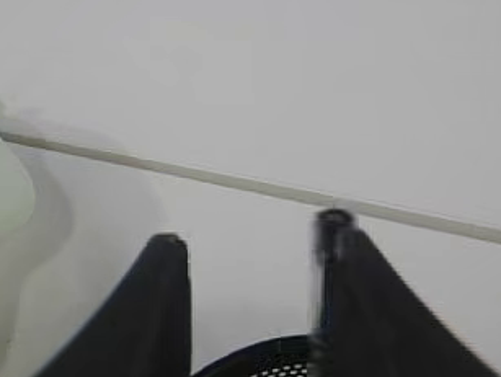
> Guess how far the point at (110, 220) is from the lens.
The camera is 358 mm from the point at (110, 220).
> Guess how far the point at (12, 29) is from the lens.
The camera is 482 mm from the point at (12, 29).
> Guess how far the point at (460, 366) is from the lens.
The camera is 84 mm from the point at (460, 366).
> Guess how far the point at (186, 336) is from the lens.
The camera is 113 mm from the point at (186, 336).
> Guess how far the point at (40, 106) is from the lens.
The camera is 423 mm from the point at (40, 106).
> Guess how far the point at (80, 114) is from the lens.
The camera is 413 mm from the point at (80, 114).
